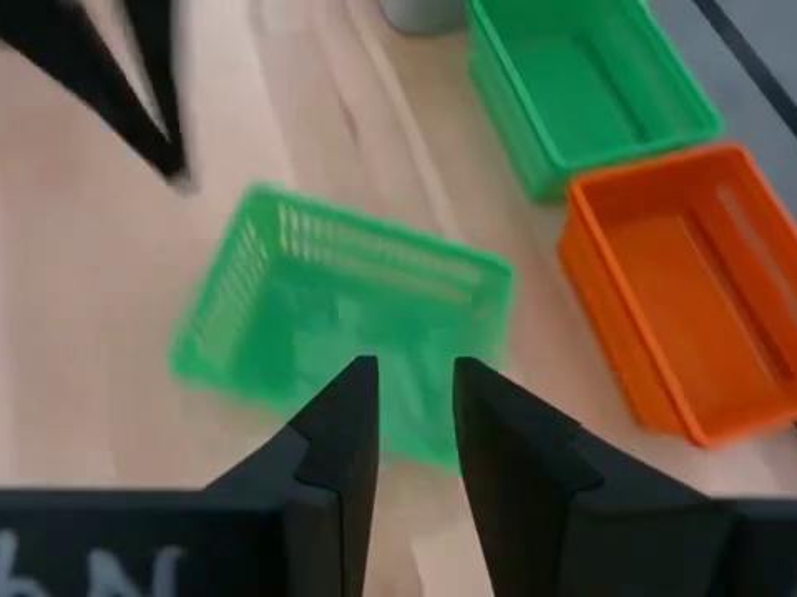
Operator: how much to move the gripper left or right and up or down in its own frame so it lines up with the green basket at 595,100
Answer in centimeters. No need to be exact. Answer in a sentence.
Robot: To line the gripper up with the green basket at 595,100 in its own frame, it should move 16 centimeters to the right and 5 centimeters up.
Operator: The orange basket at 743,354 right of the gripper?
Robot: yep
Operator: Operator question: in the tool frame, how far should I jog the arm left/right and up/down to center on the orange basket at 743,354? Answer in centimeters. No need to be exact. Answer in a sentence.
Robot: The alignment correction needed for the orange basket at 743,354 in the tool frame is 22 centimeters to the right and 9 centimeters down.
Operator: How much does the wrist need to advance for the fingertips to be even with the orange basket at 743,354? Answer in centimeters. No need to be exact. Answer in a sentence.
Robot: The axial distance from the jaws to the orange basket at 743,354 is 20 centimeters.
